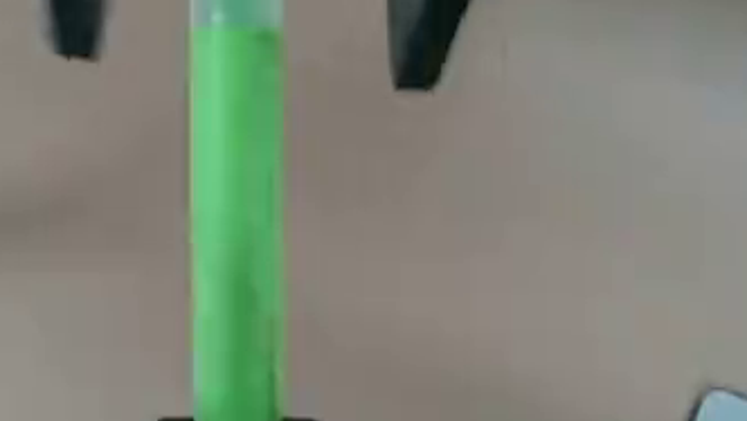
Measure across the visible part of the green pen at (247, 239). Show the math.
Real size ≈ 1.5 cm
Opposite edges: (190, 239), (282, 239)
Size in pixels = 282 - 190 = 92 px
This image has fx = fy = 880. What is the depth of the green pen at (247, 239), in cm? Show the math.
Depth = focal length * real size / size in pixels = 880 * 1.5 / 92 = 14.3 cm
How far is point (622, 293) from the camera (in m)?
0.544
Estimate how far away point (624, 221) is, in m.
0.555
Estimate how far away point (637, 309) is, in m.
0.540
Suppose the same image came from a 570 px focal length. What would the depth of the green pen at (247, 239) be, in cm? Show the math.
Depth = focal length * real size / size in pixels = 570 * 1.5 / 92 = 9.3 cm
